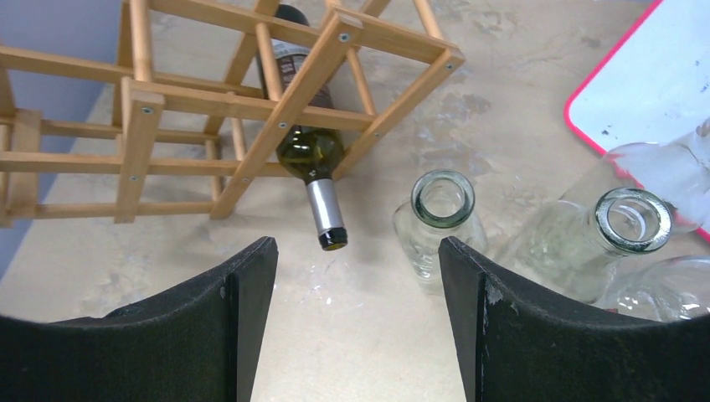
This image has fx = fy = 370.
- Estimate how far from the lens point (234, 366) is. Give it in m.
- 0.102 m.
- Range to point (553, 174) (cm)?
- 41.6 cm.
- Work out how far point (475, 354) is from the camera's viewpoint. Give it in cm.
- 10.5 cm.
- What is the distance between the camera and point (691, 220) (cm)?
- 20.8 cm.
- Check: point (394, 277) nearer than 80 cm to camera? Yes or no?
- Yes.
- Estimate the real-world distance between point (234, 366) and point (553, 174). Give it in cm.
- 41.4 cm.
